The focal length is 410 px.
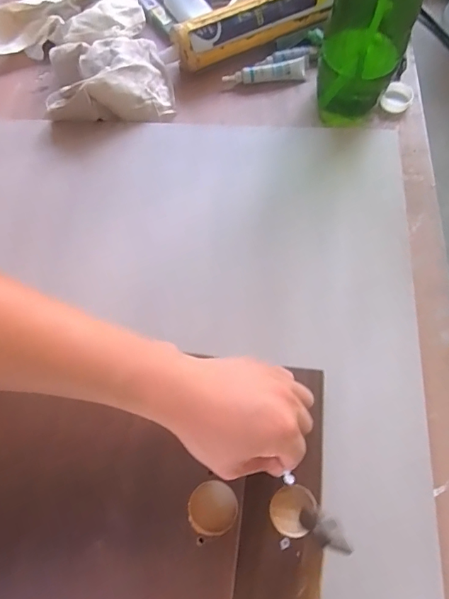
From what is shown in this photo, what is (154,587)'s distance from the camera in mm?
304

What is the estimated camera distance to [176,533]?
0.31 metres

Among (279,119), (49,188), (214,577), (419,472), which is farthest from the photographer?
(279,119)

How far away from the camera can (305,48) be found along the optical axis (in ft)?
1.76

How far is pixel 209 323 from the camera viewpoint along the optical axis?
40.3 cm

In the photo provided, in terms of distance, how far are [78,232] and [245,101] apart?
0.901 ft

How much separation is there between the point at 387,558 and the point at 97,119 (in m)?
0.54

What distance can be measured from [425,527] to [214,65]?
0.57m

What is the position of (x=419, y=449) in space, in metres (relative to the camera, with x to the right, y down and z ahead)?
(0.172, 0.132, 0.362)

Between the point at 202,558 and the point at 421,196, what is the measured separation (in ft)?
1.40

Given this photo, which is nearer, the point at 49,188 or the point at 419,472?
the point at 419,472

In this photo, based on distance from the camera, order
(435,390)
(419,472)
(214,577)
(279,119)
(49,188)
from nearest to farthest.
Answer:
1. (214,577)
2. (419,472)
3. (435,390)
4. (49,188)
5. (279,119)

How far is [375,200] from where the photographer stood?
44.7 centimetres

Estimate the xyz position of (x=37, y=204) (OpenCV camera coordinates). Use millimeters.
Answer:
(-211, -108, 462)

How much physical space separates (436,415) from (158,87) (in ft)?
1.57

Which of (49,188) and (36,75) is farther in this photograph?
(36,75)

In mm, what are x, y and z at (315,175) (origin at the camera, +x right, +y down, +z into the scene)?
(103, -141, 465)

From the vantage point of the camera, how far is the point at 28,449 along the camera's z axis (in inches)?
13.18

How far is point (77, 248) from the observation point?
1.452 feet

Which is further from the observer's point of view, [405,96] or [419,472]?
[405,96]

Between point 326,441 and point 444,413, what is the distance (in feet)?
0.38

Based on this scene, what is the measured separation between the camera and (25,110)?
0.53 metres

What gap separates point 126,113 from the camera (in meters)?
0.49
